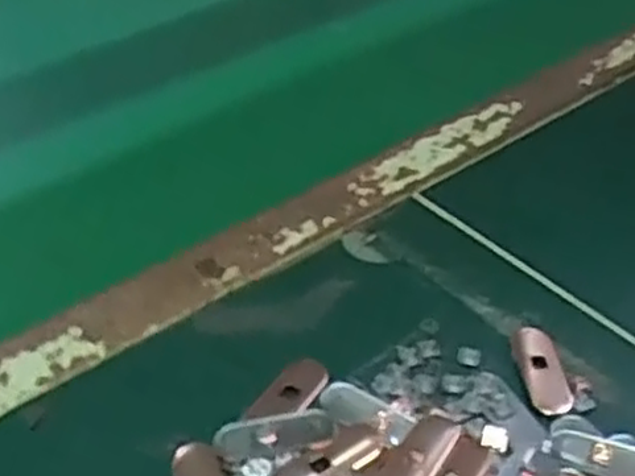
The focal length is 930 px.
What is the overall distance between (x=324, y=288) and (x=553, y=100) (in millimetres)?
232

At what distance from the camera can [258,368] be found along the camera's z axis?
42.4cm

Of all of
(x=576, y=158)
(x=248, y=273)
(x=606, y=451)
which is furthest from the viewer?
(x=576, y=158)

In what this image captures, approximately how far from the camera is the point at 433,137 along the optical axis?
56.1 centimetres

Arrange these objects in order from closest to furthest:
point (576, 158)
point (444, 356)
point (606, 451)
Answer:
point (606, 451), point (444, 356), point (576, 158)

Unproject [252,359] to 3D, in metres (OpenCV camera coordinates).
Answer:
(-0.030, 0.056, 0.427)

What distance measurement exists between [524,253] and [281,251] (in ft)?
0.42

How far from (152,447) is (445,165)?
0.25 meters

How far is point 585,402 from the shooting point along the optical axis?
402 millimetres

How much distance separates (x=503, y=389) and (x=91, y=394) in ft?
0.59

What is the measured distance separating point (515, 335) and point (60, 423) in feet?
0.67

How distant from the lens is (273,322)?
1.467 feet

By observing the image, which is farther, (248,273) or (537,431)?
(248,273)

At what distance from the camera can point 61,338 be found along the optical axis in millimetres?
433

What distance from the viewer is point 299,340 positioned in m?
0.44

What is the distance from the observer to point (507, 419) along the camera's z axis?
0.39 metres

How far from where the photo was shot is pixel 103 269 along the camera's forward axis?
2.001ft

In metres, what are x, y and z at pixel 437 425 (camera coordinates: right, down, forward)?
(0.051, 0.079, 0.387)

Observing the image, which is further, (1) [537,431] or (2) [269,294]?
(2) [269,294]

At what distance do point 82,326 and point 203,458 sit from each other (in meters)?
0.10

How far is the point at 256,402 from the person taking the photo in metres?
0.40

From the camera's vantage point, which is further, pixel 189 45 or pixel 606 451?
pixel 189 45

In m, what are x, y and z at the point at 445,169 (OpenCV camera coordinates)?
(0.075, -0.040, 0.541)
